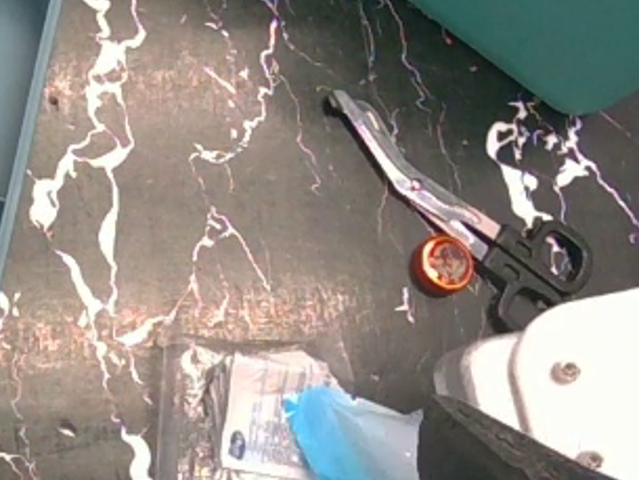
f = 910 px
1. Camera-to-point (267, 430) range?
348mm
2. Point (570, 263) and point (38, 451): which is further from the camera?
point (570, 263)
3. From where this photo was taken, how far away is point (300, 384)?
359mm
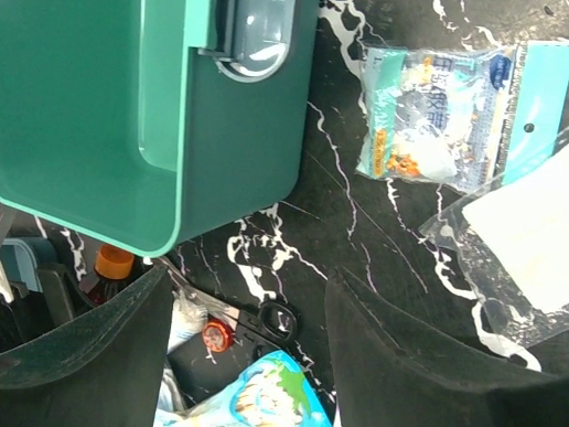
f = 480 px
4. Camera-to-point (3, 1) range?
260mm
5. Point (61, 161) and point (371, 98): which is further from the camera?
point (61, 161)
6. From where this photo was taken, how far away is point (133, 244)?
226mm
